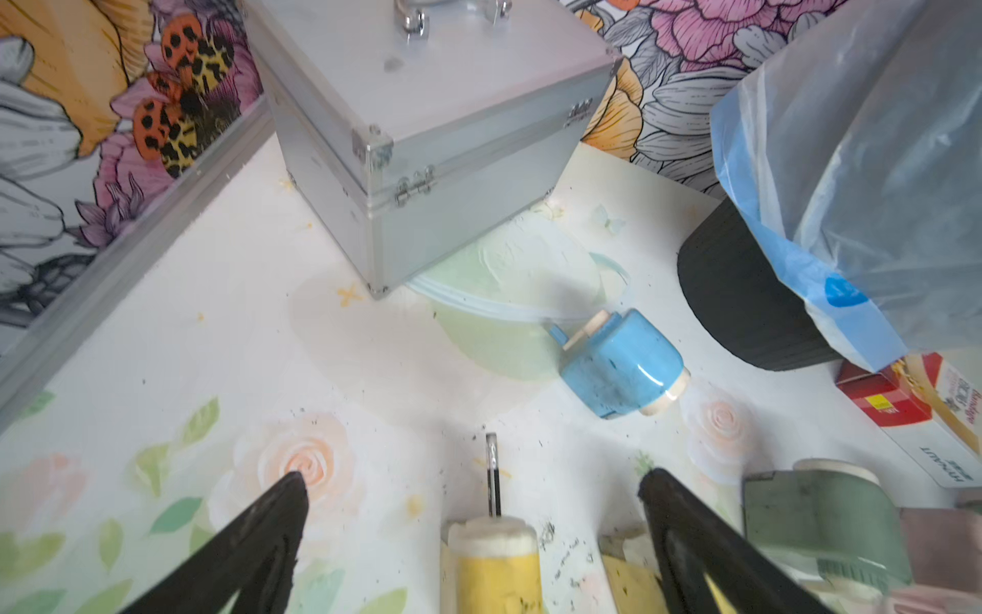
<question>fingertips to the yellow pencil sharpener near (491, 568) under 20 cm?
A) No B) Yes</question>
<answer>B</answer>
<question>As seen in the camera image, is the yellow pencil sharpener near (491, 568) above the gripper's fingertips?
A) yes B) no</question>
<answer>B</answer>
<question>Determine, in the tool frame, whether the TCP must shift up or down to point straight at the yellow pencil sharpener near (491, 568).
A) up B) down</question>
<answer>B</answer>
